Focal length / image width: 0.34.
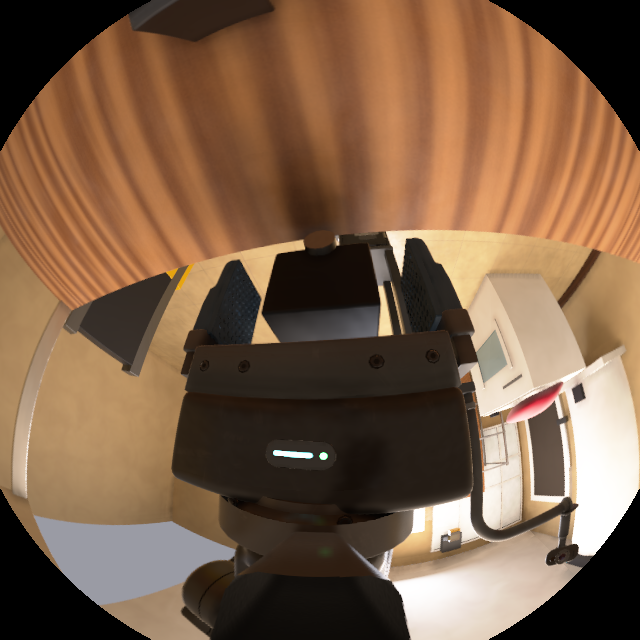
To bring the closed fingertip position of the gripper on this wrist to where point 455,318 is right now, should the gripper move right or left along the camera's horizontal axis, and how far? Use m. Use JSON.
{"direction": "right", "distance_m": 0.048}

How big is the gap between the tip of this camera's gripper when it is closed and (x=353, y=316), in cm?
3.8

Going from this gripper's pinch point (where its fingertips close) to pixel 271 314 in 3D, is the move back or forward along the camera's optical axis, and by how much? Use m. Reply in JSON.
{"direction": "back", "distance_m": 0.021}

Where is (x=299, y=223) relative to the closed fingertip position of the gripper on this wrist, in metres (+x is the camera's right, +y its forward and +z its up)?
(-0.017, 0.019, 0.040)

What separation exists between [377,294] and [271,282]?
0.06 metres

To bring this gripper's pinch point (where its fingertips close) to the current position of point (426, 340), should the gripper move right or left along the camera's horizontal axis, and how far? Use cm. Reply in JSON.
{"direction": "right", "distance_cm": 3.1}

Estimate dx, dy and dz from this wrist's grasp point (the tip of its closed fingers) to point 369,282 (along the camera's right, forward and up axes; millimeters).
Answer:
(22, -22, -11)

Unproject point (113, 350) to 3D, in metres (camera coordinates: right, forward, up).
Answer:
(-0.556, 0.395, -0.082)

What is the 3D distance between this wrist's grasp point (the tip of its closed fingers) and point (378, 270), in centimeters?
61.0

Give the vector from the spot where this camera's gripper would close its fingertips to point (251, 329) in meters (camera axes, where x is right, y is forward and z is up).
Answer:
(-0.045, 0.003, -0.036)

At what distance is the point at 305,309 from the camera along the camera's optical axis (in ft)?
0.34

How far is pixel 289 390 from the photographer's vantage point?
2.45 inches

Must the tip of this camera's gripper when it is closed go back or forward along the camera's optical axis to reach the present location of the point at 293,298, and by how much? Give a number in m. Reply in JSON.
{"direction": "back", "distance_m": 0.019}

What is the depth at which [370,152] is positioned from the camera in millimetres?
101

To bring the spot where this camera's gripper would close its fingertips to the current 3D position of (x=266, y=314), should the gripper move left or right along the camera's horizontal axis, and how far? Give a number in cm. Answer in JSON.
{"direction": "left", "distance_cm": 2.9}

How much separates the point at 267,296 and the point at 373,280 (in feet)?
0.18

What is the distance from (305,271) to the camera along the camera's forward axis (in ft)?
0.39

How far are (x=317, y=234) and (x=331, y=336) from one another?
0.06 meters

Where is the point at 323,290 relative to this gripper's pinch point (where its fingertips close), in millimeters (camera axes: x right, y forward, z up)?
(-1, -20, -15)

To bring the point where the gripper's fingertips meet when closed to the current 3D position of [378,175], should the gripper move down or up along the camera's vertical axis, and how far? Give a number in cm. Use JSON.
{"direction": "up", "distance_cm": 6.1}
